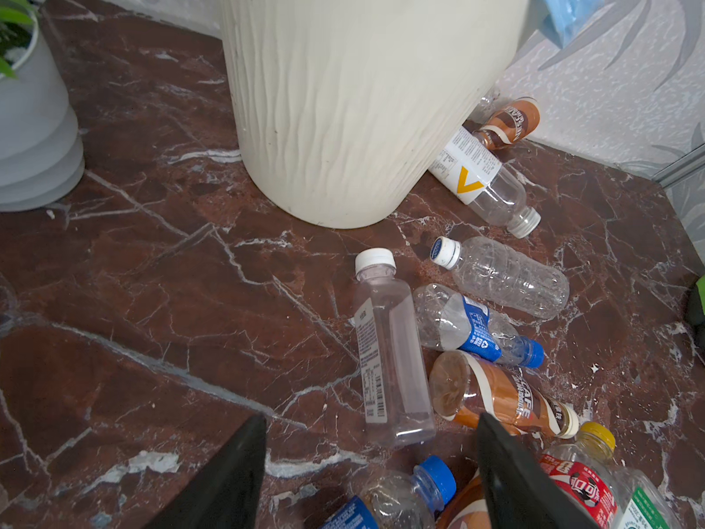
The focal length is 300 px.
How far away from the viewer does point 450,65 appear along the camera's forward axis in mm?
175

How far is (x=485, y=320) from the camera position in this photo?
30.9 cm

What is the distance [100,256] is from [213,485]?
0.915 ft

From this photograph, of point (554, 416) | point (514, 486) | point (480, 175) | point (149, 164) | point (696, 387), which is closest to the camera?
point (514, 486)

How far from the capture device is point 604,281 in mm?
446

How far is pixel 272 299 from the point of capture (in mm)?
295

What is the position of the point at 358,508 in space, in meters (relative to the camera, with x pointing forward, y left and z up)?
(0.209, -0.005, -0.160)

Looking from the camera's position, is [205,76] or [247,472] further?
[205,76]

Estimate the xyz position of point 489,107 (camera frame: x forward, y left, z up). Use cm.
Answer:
(48.6, -23.3, 24.8)

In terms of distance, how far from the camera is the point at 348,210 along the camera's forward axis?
0.314 m

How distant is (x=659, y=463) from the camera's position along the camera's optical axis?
340 millimetres

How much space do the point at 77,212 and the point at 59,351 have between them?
115 millimetres

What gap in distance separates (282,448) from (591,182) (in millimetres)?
674

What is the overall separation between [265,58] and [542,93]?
1.774 ft

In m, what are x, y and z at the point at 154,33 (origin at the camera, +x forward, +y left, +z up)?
(0.390, 0.249, 0.273)

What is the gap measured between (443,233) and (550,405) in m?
0.215

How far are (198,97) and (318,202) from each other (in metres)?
0.209

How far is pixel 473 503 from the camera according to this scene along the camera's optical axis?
0.772 feet

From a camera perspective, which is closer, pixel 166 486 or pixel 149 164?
pixel 166 486

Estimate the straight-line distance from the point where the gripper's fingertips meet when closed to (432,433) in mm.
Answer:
160

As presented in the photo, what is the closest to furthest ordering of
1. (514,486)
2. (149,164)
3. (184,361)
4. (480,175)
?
(514,486) → (184,361) → (149,164) → (480,175)

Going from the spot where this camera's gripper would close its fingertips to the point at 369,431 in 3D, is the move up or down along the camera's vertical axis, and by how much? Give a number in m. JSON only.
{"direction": "down", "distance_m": 0.084}

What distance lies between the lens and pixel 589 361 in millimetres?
373

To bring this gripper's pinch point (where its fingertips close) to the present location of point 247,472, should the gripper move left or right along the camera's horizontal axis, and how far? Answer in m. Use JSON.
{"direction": "left", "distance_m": 0.033}

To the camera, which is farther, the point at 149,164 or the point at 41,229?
the point at 149,164

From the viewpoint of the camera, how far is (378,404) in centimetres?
23.9

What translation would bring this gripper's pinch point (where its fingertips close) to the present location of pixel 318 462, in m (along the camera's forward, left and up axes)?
(0.156, 0.033, -0.104)
